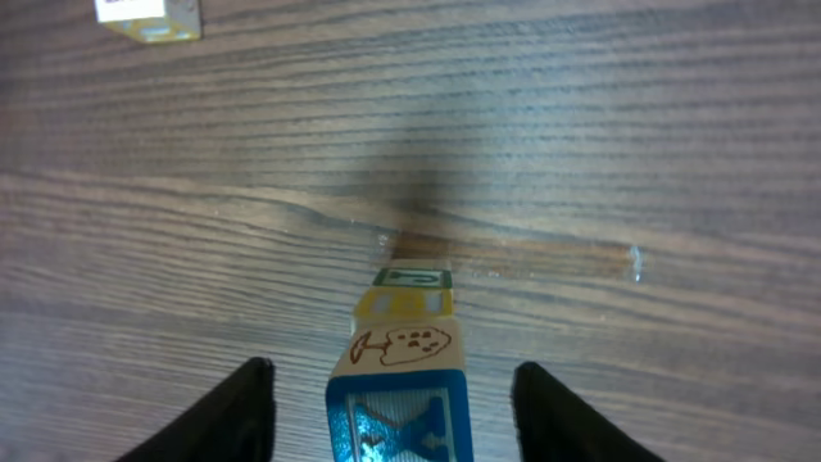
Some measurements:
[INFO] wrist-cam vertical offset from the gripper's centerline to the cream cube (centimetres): up: 7.9
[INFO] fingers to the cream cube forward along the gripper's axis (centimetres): 12.9
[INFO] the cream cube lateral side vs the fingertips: left
